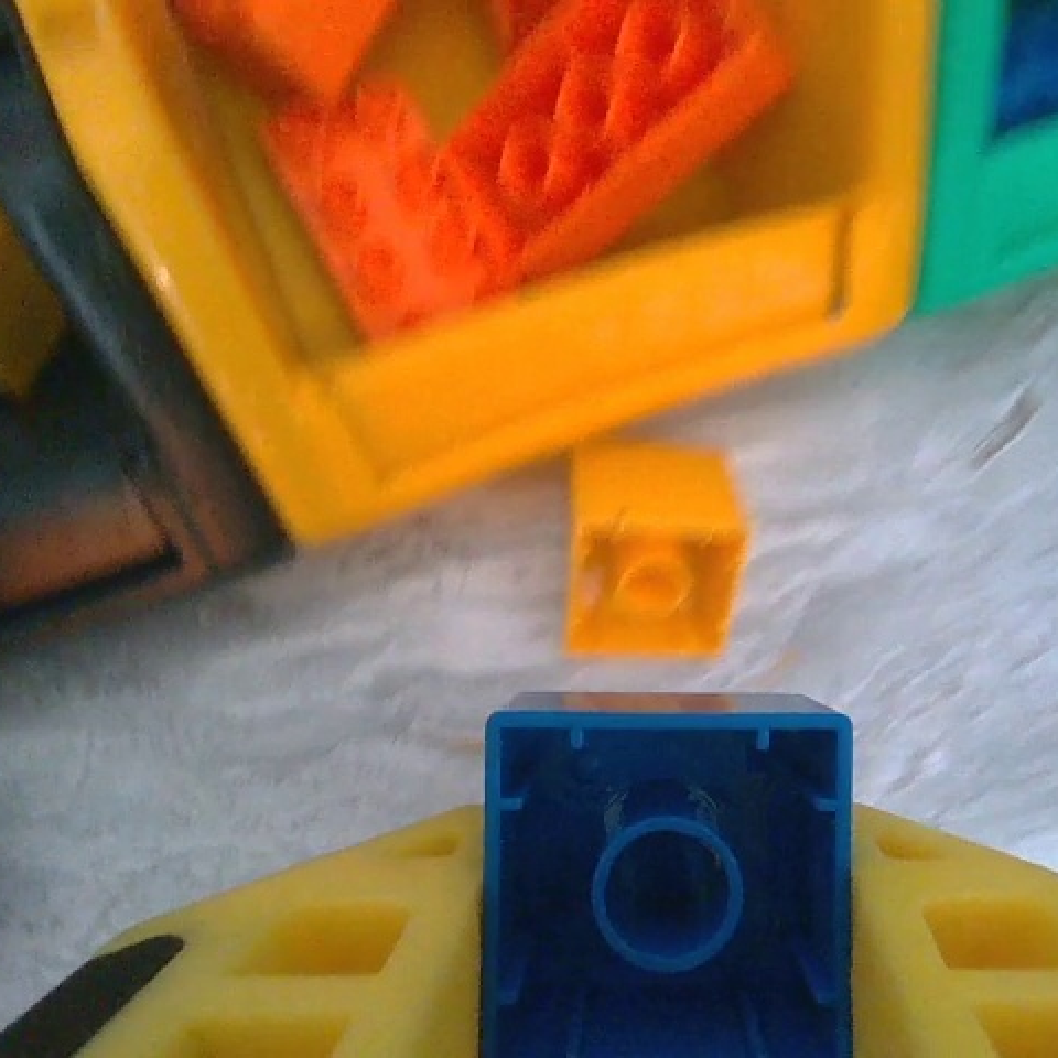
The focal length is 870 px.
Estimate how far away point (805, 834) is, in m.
0.08
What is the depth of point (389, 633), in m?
0.17
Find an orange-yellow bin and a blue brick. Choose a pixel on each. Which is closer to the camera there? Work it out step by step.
Orange-yellow bin: at (776, 263), depth ≈ 15.0 cm
Blue brick: at (668, 832), depth ≈ 8.4 cm
Depths: 8.4 < 15.0
Answer: blue brick
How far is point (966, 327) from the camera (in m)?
0.20
